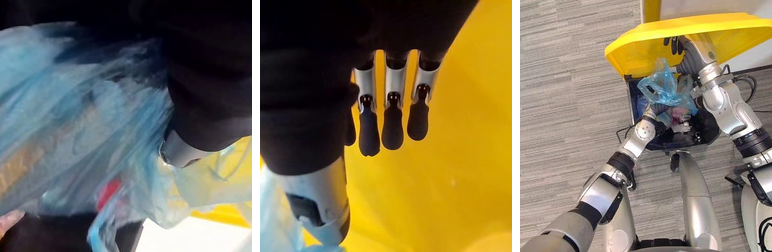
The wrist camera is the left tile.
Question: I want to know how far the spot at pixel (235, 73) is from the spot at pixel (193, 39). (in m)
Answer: 0.020

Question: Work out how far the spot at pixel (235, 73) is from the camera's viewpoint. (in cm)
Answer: 6.8

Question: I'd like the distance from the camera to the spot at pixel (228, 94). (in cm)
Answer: 7.1

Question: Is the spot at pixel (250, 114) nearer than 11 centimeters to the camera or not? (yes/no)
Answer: yes

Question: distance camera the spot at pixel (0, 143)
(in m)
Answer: 0.137

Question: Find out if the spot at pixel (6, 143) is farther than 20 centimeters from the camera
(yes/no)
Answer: no

